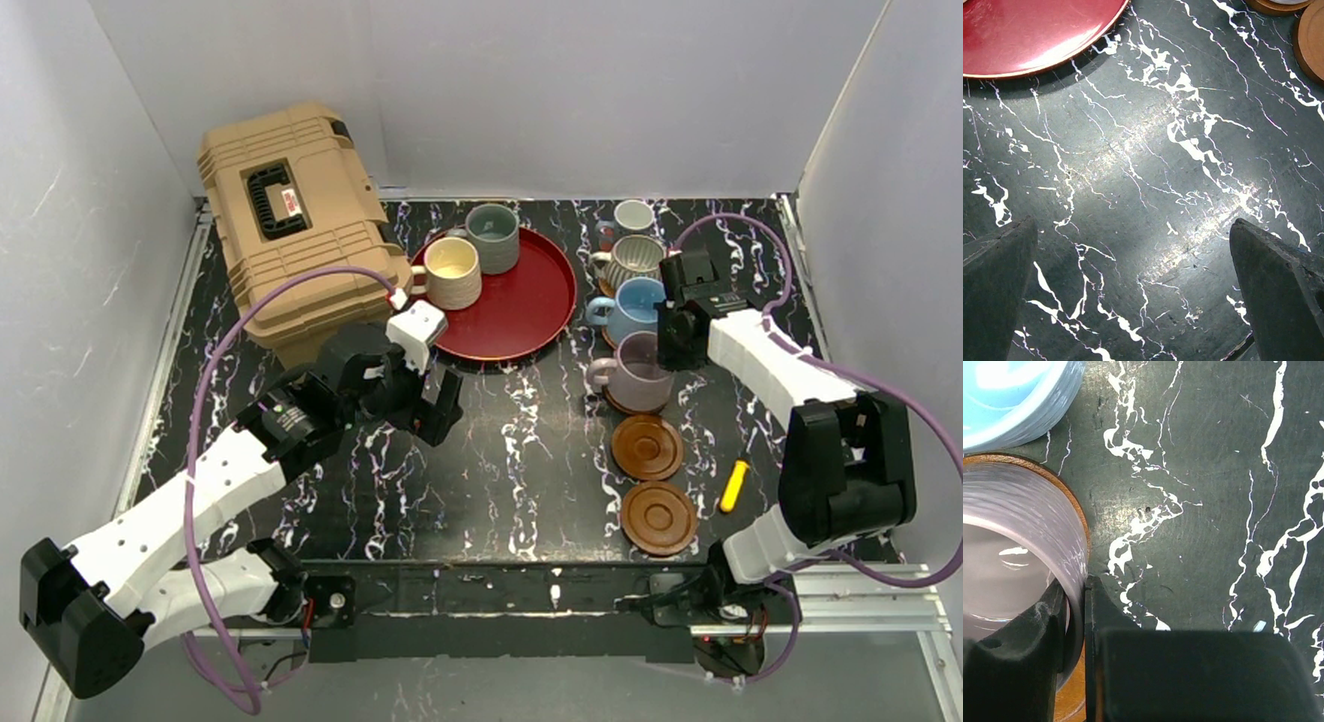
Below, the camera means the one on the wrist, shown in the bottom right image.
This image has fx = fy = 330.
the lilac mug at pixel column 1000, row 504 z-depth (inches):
4.4
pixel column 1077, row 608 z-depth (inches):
4.4
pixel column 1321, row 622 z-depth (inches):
11.0
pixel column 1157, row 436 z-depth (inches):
7.7
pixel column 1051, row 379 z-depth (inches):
3.6
